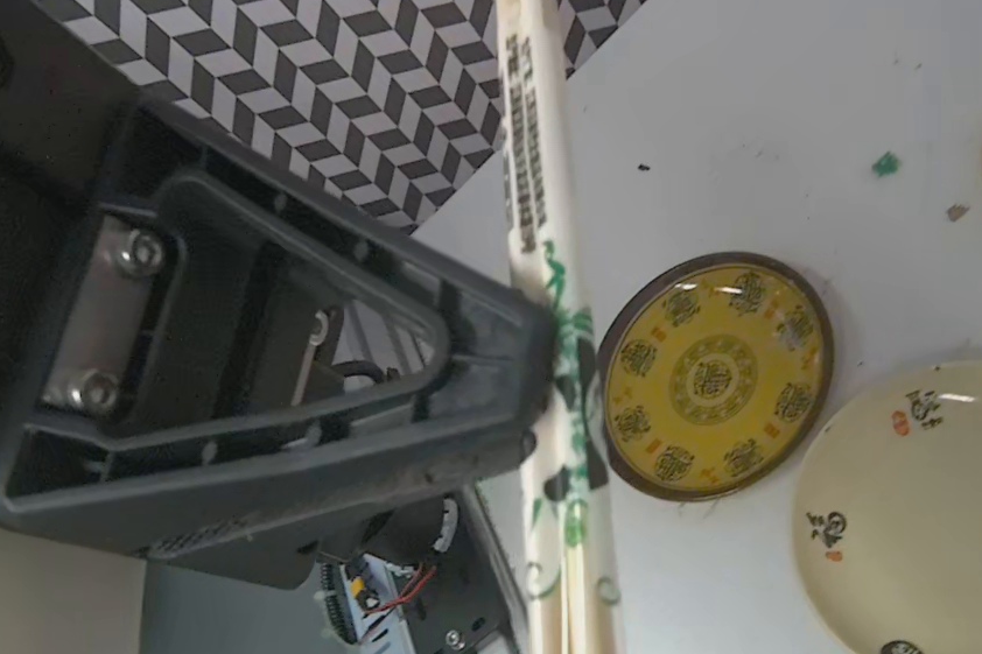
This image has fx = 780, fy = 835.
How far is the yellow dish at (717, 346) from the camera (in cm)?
46.9
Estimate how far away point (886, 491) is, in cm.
39.1
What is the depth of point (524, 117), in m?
0.121
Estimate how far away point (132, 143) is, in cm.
12.7
